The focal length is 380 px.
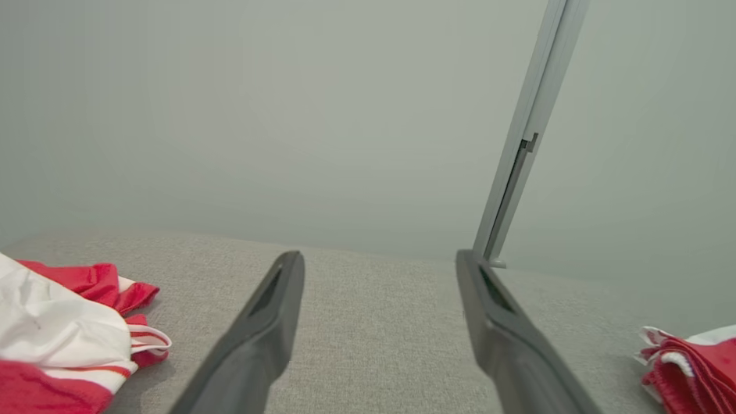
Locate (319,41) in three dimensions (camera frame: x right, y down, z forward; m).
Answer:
(-0.072, -0.245, 0.579)

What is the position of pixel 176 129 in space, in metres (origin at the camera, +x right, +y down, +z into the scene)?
(-0.296, -0.120, 0.611)

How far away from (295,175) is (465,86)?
12.46 inches

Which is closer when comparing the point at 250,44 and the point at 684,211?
the point at 250,44

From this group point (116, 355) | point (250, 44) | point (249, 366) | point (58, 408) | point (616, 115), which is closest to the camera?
point (249, 366)

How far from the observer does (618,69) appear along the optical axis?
0.625 meters

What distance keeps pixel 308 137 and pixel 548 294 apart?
0.423m

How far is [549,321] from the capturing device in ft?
1.188

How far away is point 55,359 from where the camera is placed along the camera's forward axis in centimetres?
18.9

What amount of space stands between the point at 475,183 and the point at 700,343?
440mm

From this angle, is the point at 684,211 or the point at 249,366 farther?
the point at 684,211

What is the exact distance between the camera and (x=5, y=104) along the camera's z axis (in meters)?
0.569

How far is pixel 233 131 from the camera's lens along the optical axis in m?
0.621

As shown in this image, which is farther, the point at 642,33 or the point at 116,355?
the point at 642,33

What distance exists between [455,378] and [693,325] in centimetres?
33.0

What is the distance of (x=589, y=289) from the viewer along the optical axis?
0.451m

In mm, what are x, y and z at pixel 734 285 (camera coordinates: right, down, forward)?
(831, 178, 810)

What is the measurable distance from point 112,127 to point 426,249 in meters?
0.559

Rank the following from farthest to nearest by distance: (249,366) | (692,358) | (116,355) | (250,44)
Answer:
(250,44) > (692,358) > (116,355) > (249,366)

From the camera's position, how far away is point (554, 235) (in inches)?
29.54

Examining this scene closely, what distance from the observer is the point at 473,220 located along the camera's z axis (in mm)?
724

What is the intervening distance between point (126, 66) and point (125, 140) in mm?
114

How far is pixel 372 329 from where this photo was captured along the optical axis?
1.035ft
